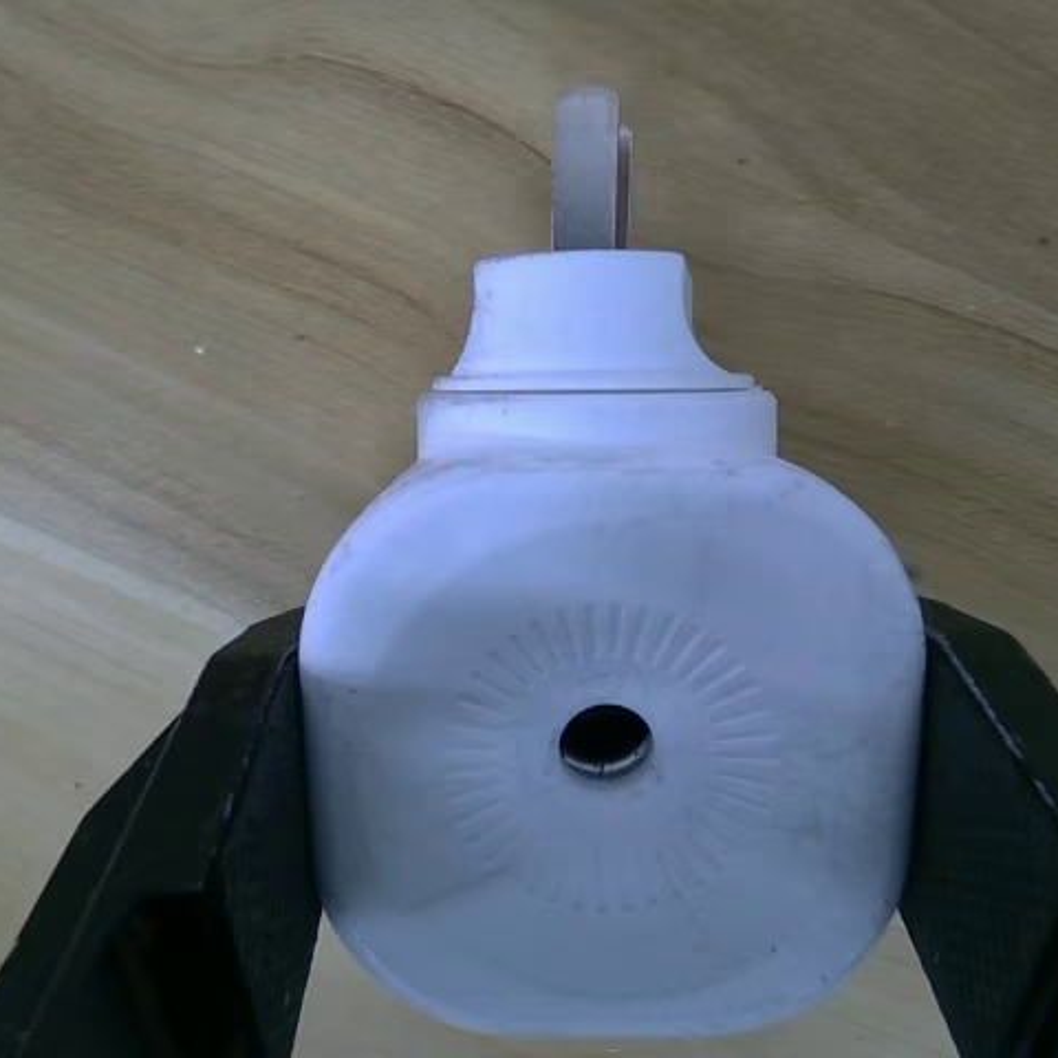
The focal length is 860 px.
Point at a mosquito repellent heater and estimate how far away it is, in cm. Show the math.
Pixel: (605, 752)
Edge pixels: (327, 563), (900, 563)
Size in the image = 900 - 327 = 573 px
Actual size ~ 5.2 cm
Distance from the camera = focal length * actual size / size in the image = 860 * 5.2 / 573 = 7.8 cm
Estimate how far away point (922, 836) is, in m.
0.08
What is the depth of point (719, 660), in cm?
7.6
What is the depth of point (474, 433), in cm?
7.9
